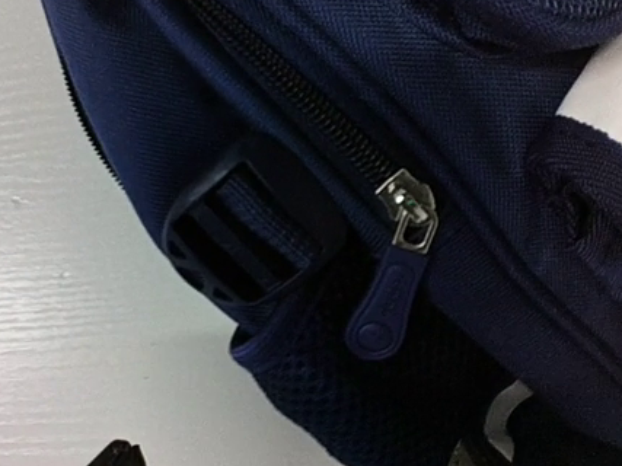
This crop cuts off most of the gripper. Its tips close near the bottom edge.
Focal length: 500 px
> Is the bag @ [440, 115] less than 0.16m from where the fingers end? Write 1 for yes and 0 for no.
1
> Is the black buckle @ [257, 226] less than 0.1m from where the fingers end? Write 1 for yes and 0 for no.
1
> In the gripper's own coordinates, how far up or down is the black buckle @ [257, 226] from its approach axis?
up 0.041m
